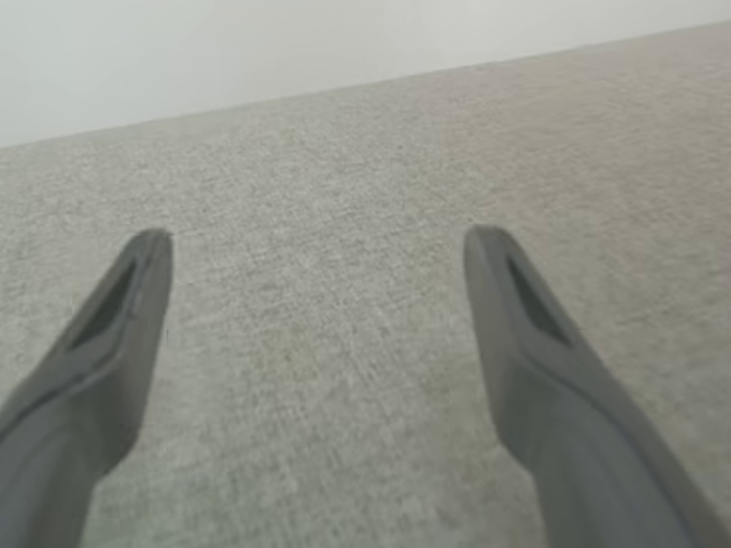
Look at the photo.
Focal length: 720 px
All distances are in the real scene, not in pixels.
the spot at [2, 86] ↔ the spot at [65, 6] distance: 0.061 m.
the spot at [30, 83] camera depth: 0.406 m.
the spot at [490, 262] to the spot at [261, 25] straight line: 0.389 m.
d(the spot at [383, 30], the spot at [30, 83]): 0.233 m.
